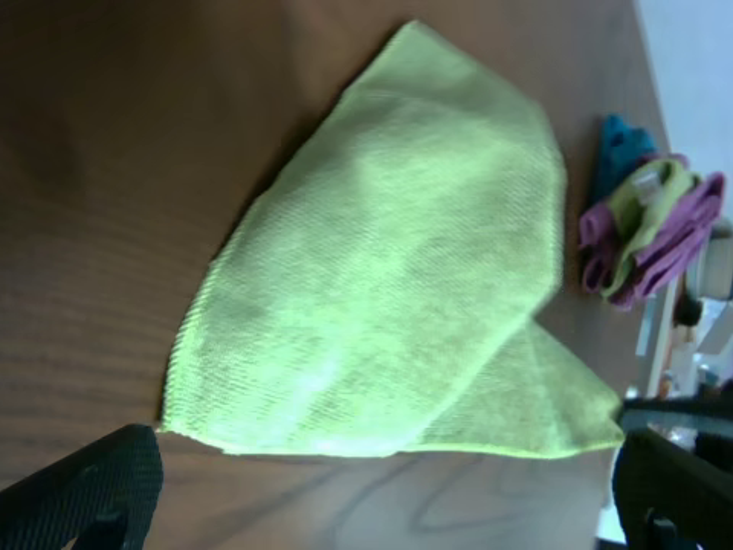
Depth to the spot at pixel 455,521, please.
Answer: Approx. 41.0 centimetres.
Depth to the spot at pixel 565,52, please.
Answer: Approx. 43.4 centimetres.
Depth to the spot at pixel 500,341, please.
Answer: Approx. 22.5 centimetres.
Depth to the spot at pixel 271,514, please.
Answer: Approx. 23.8 centimetres.
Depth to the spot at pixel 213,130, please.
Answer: Approx. 17.9 centimetres.
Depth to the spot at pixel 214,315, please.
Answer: Approx. 18.7 centimetres.
